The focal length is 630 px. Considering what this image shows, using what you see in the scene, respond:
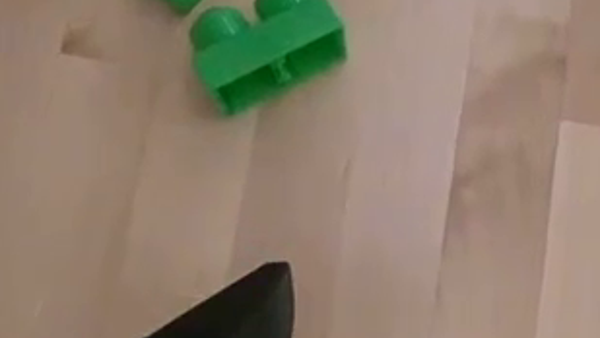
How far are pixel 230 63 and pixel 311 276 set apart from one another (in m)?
0.10

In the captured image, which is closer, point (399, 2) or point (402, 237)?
point (402, 237)

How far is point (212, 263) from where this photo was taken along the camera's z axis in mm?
284

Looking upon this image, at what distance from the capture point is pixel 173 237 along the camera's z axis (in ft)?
0.94

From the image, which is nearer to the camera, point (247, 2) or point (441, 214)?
point (441, 214)

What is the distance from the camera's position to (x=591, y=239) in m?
0.28

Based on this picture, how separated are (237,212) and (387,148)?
74 millimetres

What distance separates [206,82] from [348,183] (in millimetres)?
76

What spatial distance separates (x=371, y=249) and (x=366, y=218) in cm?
1.4

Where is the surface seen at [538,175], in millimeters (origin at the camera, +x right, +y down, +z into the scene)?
(112, 3, 283)

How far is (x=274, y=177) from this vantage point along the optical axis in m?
0.29

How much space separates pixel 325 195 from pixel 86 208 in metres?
0.10

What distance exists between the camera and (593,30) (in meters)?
0.29

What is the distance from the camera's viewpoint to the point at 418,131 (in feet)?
0.95

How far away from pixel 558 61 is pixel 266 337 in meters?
0.25

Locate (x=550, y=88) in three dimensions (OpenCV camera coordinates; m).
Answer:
(0.120, -0.039, 0.291)

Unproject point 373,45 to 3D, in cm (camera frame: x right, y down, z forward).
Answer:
(3.6, -5.8, 29.9)

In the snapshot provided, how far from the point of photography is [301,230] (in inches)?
11.19

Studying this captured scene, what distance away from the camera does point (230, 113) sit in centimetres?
29.1

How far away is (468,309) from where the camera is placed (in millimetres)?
273
